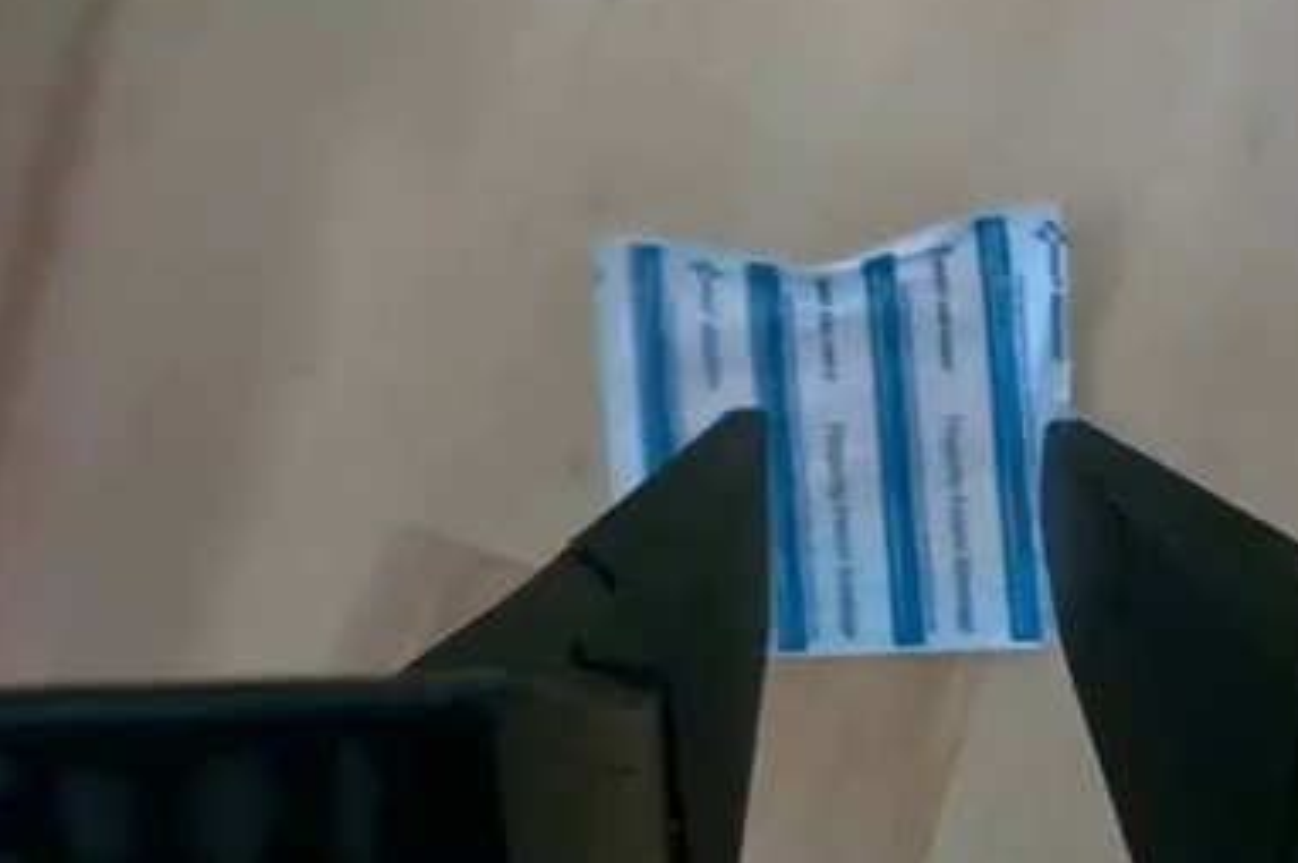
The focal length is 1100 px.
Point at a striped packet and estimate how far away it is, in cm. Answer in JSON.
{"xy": [891, 348], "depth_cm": 15.0}
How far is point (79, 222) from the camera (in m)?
0.152
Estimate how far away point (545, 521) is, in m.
0.152
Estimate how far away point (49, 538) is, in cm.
15.3
